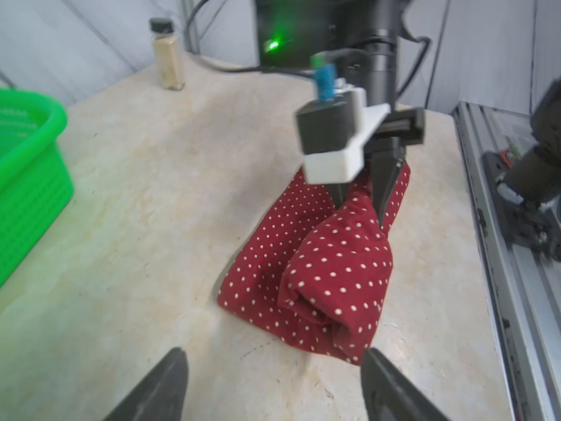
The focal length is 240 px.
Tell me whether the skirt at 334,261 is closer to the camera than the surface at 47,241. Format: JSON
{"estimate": true}

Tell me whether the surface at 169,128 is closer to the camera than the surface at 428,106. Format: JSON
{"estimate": true}

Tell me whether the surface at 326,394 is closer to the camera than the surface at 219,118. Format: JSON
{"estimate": true}

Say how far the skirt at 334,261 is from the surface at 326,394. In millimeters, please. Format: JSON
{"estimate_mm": 105}

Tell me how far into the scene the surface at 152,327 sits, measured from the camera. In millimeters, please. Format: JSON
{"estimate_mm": 196}

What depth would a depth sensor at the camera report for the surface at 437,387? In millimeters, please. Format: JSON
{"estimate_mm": 204}

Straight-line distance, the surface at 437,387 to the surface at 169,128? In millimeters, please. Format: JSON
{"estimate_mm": 451}

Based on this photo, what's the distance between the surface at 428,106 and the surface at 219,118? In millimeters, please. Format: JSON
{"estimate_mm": 505}

